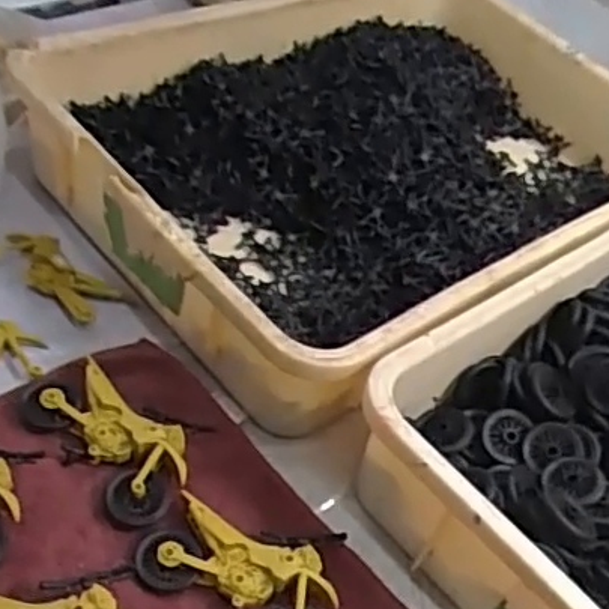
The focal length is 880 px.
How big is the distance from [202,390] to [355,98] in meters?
0.312

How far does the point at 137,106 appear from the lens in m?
0.721

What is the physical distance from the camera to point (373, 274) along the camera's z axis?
0.672 metres

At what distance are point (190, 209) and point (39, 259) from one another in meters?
0.131

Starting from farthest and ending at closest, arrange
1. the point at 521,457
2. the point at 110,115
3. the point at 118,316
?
the point at 110,115, the point at 118,316, the point at 521,457

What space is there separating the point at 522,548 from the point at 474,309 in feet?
0.561

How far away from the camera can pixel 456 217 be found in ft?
2.271

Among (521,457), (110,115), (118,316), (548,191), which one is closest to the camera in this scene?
(521,457)

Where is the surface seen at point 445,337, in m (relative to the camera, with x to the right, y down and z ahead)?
(0.087, 0.020, 0.541)

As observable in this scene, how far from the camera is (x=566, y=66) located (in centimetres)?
86.4

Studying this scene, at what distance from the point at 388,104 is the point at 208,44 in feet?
0.524

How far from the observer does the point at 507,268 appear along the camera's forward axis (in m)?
0.601

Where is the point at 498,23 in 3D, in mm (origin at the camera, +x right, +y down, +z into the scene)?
(190, -275, 881)

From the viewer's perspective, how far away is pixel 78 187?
634 mm

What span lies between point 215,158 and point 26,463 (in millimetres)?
310

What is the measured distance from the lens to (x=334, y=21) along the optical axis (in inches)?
32.95

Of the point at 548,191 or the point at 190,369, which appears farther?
the point at 548,191

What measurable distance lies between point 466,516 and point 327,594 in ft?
0.307

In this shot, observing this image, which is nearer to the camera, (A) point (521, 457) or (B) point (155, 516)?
(B) point (155, 516)

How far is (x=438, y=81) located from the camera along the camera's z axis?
2.756 feet

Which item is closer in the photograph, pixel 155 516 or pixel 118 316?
pixel 155 516

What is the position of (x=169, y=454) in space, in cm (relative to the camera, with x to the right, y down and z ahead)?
(-8.1, 9.0, 52.5)

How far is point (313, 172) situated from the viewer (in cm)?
70.5
